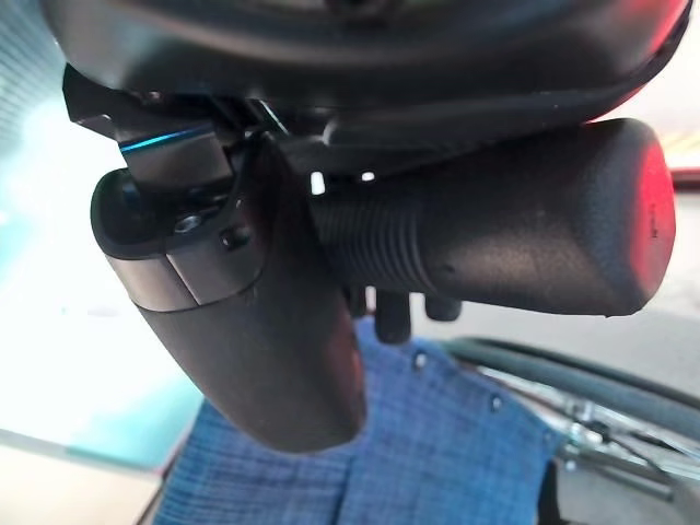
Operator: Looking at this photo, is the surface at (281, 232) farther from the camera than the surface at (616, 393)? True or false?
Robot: false
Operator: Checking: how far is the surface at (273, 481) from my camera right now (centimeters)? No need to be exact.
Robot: Its depth is about 18 cm.
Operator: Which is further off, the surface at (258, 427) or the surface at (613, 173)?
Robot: The surface at (258, 427) is more distant.
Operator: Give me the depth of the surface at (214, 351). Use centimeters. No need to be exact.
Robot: About 6 cm from the camera.
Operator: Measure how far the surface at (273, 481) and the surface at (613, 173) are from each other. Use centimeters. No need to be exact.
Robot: Around 20 cm.
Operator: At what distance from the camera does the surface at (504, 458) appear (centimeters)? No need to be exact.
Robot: About 32 cm from the camera.
